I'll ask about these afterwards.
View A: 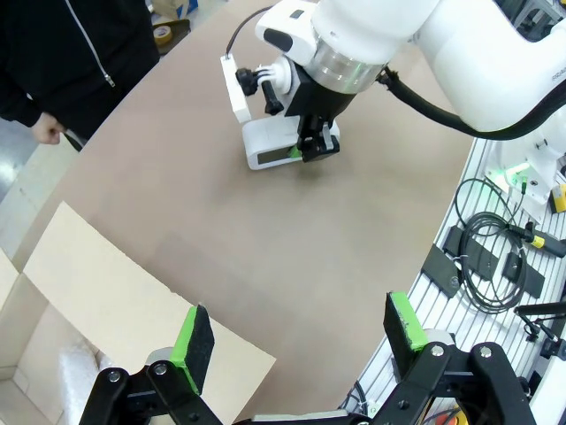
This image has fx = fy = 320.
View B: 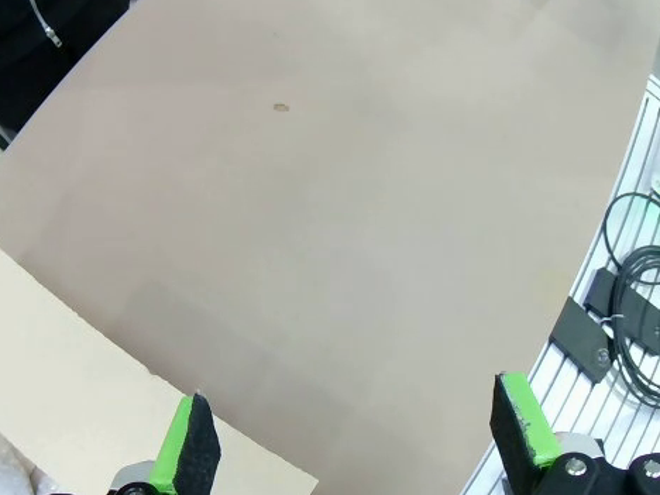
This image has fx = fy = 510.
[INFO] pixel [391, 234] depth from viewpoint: 0.492 meters
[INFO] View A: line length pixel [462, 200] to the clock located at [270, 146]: 0.500 meters
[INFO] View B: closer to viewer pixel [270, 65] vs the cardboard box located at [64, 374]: the cardboard box located at [64, 374]
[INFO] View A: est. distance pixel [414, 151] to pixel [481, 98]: 0.322 meters
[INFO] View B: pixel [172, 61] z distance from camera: 0.527 meters
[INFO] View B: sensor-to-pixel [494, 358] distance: 0.468 meters
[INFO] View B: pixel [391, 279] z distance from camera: 0.481 meters
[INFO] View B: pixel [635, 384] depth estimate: 0.589 meters
